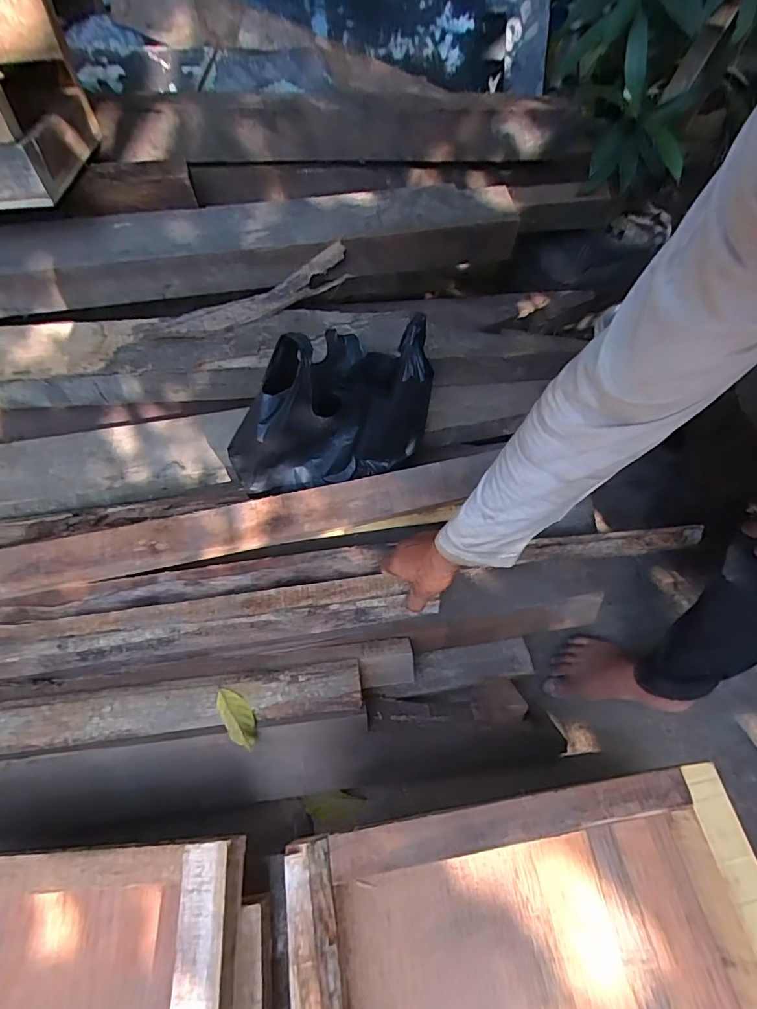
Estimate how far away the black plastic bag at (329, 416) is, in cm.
68.0
